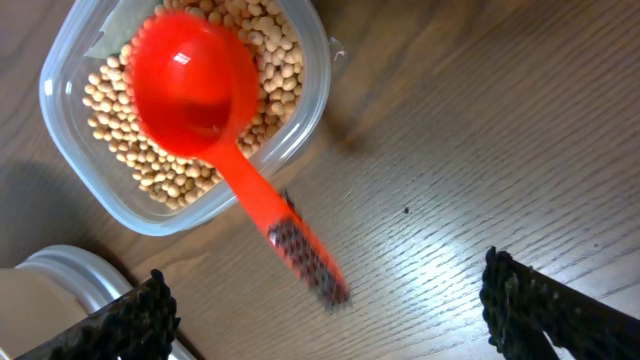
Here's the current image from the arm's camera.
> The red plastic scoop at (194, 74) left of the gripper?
Yes.
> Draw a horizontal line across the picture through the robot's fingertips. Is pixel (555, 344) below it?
Yes.
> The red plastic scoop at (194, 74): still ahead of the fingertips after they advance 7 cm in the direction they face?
Yes.
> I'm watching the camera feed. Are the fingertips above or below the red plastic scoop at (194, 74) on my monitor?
Below.
